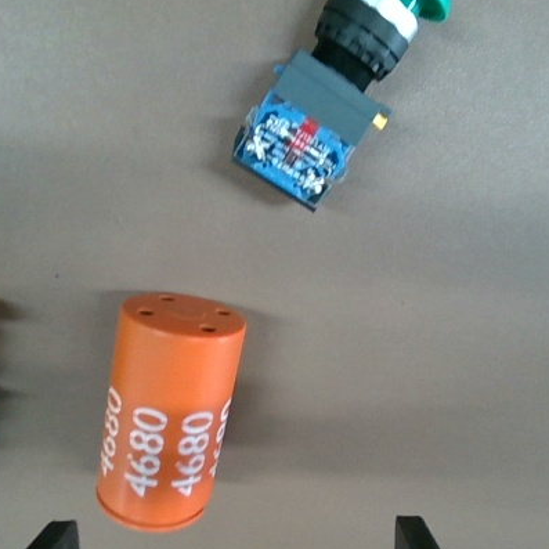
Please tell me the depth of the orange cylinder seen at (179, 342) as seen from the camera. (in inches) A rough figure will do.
Estimated at 7 in.
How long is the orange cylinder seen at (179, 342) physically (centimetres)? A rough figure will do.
It measures roughly 9 cm.
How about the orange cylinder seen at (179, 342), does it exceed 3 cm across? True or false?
true
